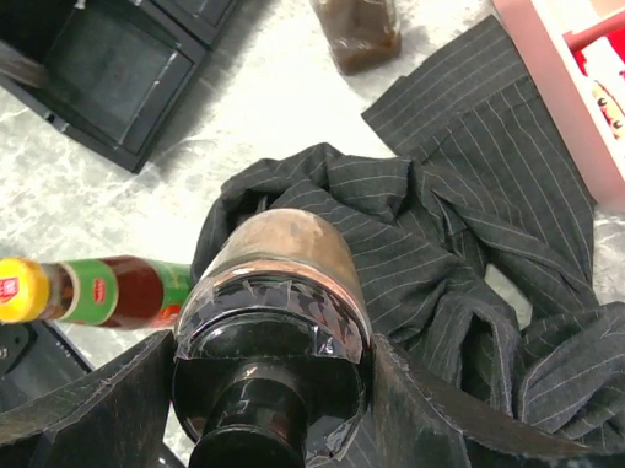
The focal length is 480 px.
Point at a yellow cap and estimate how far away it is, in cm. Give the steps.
Position in the image: (16, 285)
Edges: (15, 258), (15, 322)
Span in pixels = 322 − 258 = 64 px
Physical span ≈ 3.3 cm
Depth = focal length × physical span / span in pixels = 480 × 3.3 / 64 = 24.8 cm
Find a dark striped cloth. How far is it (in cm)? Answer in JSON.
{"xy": [480, 189], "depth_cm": 34.1}
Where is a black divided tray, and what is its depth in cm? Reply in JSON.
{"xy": [120, 63], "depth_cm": 44.8}
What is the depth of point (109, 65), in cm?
45.1
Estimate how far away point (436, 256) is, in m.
0.32
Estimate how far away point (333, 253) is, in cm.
17.2
